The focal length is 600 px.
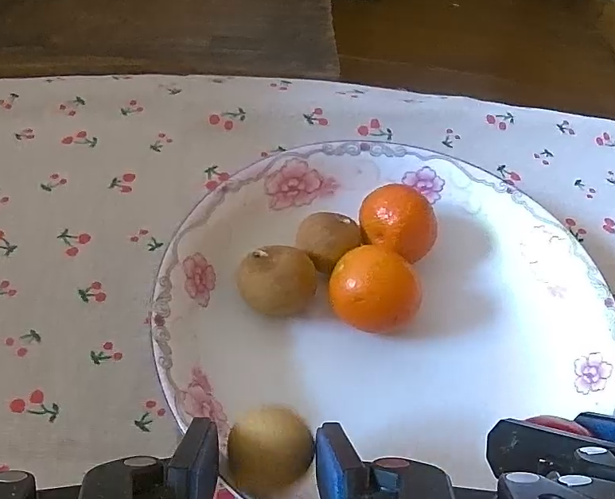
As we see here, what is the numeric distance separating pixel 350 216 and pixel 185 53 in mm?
172

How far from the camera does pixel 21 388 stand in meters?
0.205

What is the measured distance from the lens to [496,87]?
84.9cm

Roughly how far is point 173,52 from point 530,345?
27.2 cm

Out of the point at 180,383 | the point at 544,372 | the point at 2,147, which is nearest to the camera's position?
the point at 180,383

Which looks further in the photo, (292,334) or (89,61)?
(89,61)

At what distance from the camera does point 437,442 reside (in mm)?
210

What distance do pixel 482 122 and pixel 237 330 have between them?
0.206m

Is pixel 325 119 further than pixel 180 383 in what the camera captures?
Yes

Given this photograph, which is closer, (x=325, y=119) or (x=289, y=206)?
(x=289, y=206)

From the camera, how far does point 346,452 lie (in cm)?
12.2

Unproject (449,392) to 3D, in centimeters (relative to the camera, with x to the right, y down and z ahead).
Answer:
(5.6, 5.5, 22.4)

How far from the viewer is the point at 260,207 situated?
25.2cm

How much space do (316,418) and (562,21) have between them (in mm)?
1102

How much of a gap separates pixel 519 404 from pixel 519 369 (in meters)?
0.017

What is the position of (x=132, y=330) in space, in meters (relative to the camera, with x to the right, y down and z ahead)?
(-0.070, 0.032, 0.230)

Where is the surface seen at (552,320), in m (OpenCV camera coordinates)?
(0.107, 0.029, 0.243)

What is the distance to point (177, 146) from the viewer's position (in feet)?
1.003

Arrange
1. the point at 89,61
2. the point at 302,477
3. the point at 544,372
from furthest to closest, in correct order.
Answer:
the point at 89,61
the point at 544,372
the point at 302,477

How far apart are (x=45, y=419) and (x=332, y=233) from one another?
0.435 feet

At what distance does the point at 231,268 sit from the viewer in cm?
23.9

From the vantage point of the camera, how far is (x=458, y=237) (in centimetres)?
27.0

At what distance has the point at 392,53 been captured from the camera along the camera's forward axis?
0.853 meters
